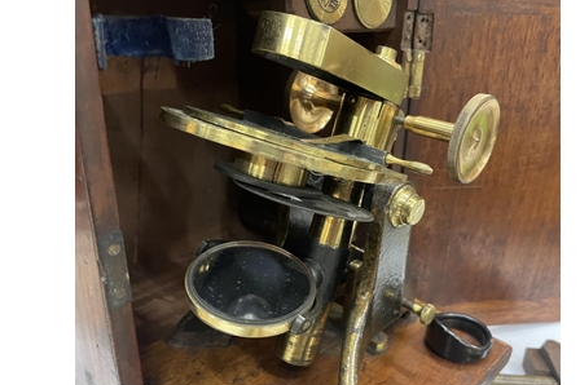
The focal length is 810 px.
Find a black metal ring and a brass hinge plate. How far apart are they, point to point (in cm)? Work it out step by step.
Black metal ring: pixel (453, 341), depth ~ 45.1 cm
Brass hinge plate: pixel (416, 48), depth ~ 45.7 cm
Offset in the image plane ~ 16.7 cm
Depth offset = 45.7 - 45.1 = 0.6 cm
Straight-line distance = sqrt(offset in the image plane**2 + depth offset**2) = sqrt(16.7**2 + 0.6**2) = 16.7 cm
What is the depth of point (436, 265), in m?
0.558
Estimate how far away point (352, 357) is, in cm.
39.7
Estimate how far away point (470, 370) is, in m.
0.451
